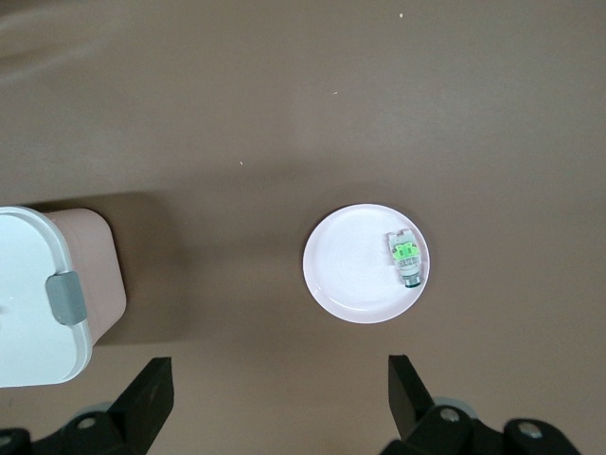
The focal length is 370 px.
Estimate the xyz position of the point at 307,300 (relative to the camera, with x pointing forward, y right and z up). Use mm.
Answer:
(580, 4, -113)

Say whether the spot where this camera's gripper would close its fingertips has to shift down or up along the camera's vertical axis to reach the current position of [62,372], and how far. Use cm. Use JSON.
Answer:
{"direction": "down", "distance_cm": 12.4}

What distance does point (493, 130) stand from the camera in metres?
0.50

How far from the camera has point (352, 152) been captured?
0.52 m

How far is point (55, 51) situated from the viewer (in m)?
0.54

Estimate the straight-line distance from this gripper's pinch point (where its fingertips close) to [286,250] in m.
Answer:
0.40

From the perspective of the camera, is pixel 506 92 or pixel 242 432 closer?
pixel 506 92

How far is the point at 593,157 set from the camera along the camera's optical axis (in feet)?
1.62

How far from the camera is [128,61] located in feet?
1.73

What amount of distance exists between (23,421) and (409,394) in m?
0.86

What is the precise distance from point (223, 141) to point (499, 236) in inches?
16.73

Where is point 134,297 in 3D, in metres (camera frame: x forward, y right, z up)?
(0.609, -0.284, -0.114)

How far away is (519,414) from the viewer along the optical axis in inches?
23.01

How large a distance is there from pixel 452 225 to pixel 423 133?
139 mm

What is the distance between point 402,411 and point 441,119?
459 mm

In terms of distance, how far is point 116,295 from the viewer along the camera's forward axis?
0.57 m

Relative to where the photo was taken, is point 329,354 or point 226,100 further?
point 329,354

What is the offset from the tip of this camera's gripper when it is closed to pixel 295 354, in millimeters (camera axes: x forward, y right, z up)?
(437, -4, -145)

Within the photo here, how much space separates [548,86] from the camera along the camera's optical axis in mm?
480

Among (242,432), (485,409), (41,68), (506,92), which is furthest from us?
(242,432)

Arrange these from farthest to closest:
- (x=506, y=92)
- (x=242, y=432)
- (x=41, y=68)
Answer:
(x=242, y=432) > (x=41, y=68) > (x=506, y=92)

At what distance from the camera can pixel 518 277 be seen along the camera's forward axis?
53.8 cm

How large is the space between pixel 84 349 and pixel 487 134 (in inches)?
23.81

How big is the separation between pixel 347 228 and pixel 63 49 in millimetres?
493

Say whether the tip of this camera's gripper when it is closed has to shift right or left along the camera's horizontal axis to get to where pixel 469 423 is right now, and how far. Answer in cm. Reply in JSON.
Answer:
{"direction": "right", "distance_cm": 5.6}

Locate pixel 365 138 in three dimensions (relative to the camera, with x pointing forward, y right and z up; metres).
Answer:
(0.518, 0.086, 0.127)
